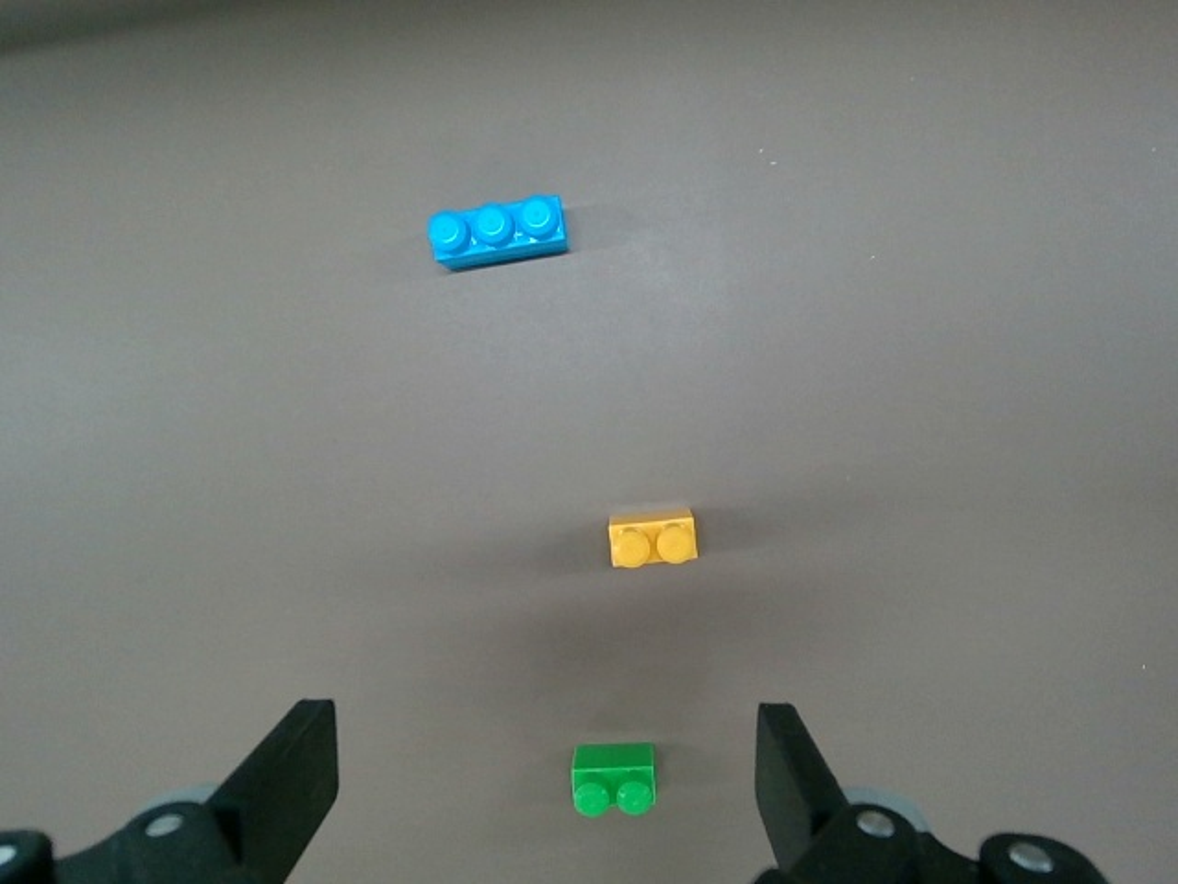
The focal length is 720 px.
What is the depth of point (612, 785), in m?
0.53
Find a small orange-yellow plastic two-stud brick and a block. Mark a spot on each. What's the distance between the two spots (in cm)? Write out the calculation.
Small orange-yellow plastic two-stud brick: pixel (645, 538), depth ≈ 50.6 cm
Block: pixel (501, 231), depth ≈ 49.4 cm
Difference across the image ≈ 23.7 cm
Depth difference = 50.6 − 49.4 = 1.2 cm
Total distance = √(difference across the image² + depth difference²) = √(23.7² + 1.2²) = 23.7 cm
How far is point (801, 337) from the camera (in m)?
0.54
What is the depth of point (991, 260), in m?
0.53
